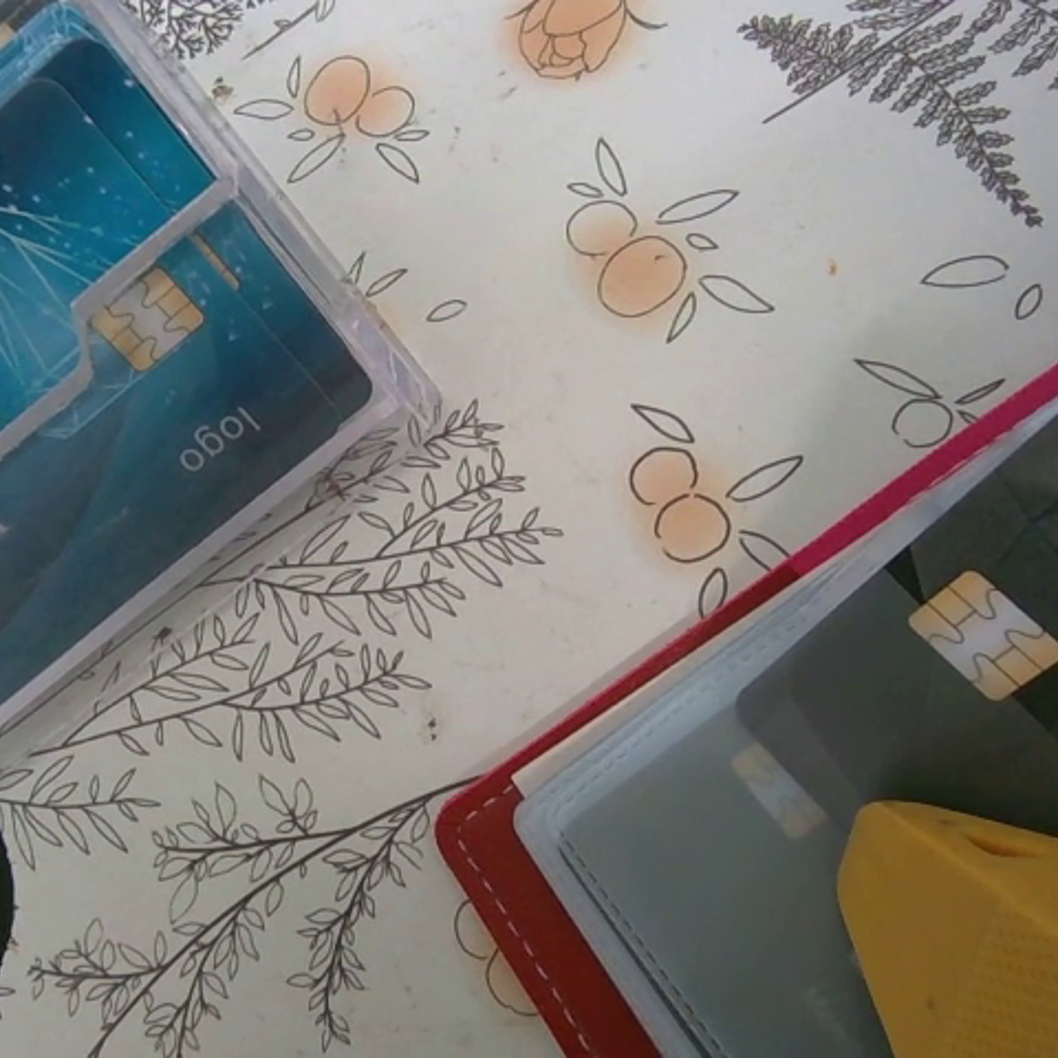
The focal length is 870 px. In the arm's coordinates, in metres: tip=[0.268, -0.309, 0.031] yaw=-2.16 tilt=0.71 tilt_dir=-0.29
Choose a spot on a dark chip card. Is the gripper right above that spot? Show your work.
Dark chip card: pixel (944, 730)
Where the gripper would land: (466, 829)
Error right in the picture ≈ 0.054 m
Error up in the picture ≈ 0.012 m
Picture right, in the arm's axes = (cos(yaw), sin(yaw)) = (cos(-2.16), sin(-2.16)) = (-0.556, -0.831)
Picture up, in the arm's axes = (-sin(yaw), cos(yaw)) = (0.831, -0.556)
Move = error right × picture right + error up × picture up = 0.054 × (-0.556, -0.831) + 0.012 × (0.831, -0.556) = (-0.020, -0.052) m
New position = tip + move = (0.268, -0.309) + (-0.020, -0.052) = (0.248, -0.361) m
Distance to move = √((-0.020)² + (-0.052)²) = 0.056 m
Lined up (within 0.02 m)? 0.056 ≥ 0.02, so no
